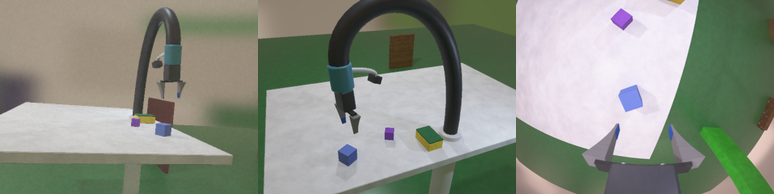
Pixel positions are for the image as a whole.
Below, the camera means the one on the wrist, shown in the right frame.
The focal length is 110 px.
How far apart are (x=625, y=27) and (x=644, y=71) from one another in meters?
0.12

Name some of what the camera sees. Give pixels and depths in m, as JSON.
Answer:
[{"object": "block", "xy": [630, 98], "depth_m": 0.239}, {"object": "cube", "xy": [622, 19], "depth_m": 0.183}]

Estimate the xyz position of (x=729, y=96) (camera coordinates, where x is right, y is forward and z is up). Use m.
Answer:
(1.112, 1.110, 0.003)

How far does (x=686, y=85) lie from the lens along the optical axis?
1.00 meters

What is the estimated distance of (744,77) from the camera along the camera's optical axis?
1032 millimetres

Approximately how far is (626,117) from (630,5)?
30.7 centimetres

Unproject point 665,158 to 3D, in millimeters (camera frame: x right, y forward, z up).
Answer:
(309, 1389, -914)

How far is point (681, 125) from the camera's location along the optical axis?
3.860ft

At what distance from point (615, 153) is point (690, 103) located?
0.96 metres

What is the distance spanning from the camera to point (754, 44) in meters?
0.86

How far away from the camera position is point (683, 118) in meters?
1.14

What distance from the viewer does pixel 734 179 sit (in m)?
0.52

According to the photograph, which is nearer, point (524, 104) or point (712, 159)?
point (524, 104)

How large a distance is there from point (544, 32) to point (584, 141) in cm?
40.9

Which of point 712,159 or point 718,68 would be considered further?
point 712,159

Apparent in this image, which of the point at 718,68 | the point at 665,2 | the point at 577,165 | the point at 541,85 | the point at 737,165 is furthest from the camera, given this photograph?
the point at 577,165

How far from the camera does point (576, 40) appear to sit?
0.21 m

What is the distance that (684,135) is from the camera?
1.25 metres
